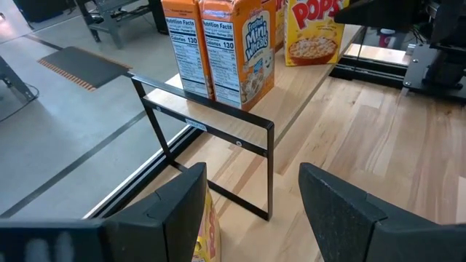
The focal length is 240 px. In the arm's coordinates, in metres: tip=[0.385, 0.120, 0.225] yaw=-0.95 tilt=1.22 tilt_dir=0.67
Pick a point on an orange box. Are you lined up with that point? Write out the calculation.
Orange box: at (182, 11)
Going straight down, the gripper lands: below the picture
Error right in the picture ≈ -0.057 m
Error up in the picture ≈ 0.171 m
Picture right, in the arm's axes = (cos(yaw), sin(yaw)) = (cos(-0.95), sin(-0.95)) = (0.582, -0.813)
Picture up, in the arm's axes = (-sin(yaw), cos(yaw)) = (0.813, 0.582)
Move = error right × picture right + error up × picture up = -0.057 × (0.582, -0.813) + 0.171 × (0.813, 0.582) = (0.106, 0.146) m
Goal = tip + move = (0.385, 0.120) + (0.106, 0.146) = (0.491, 0.266) m
Distance to move = √(0.106² + 0.146²) = 0.180 m
Lined up (within 0.02 m)? 0.180 ≥ 0.02, so no
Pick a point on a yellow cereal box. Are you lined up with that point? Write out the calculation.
Yellow cereal box: at (313, 33)
Going straight down, the gripper lands: below the picture
Error right in the picture ≈ 0.090 m
Error up in the picture ≈ 0.251 m
Picture right, in the arm's axes = (cos(yaw), sin(yaw)) = (cos(-0.95), sin(-0.95)) = (0.582, -0.813)
Picture up, in the arm's axes = (-sin(yaw), cos(yaw)) = (0.813, 0.582)
Move = error right × picture right + error up × picture up = 0.090 × (0.582, -0.813) + 0.251 × (0.813, 0.582) = (0.256, 0.073) m
Goal = tip + move = (0.385, 0.120) + (0.256, 0.073) = (0.641, 0.193) m
Distance to move = √(0.256² + 0.073²) = 0.266 m
Lined up (within 0.02 m)? 0.266 ≥ 0.02, so no
